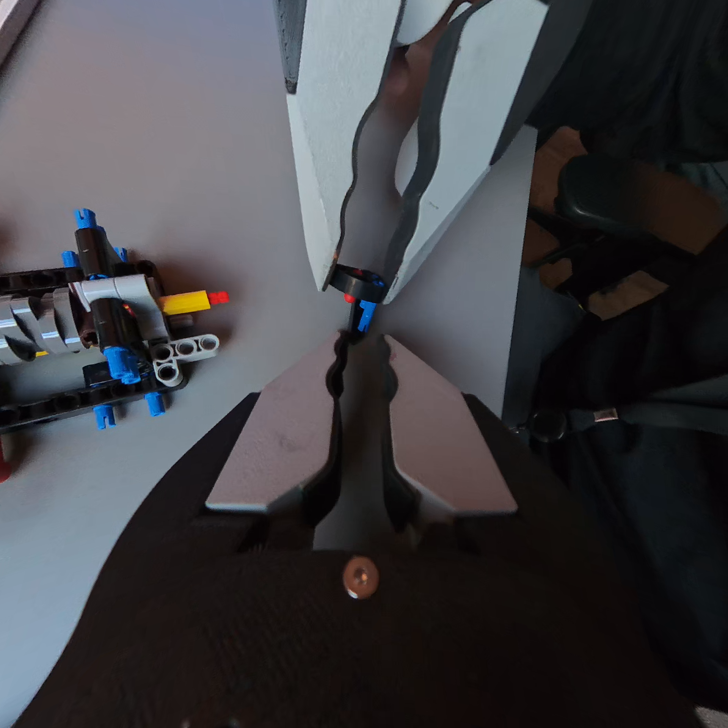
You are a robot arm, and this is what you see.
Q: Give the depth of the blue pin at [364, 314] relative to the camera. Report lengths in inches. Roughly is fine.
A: 5 in.
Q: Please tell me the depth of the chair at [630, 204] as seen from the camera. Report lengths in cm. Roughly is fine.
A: 29 cm.
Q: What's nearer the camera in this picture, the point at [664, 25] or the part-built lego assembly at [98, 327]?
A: The part-built lego assembly at [98, 327].
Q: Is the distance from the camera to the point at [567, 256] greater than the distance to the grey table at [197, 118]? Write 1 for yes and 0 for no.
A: 1
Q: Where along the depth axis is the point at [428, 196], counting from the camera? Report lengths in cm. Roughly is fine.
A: 11 cm.
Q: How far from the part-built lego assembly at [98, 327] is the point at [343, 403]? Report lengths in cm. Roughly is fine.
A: 9 cm.
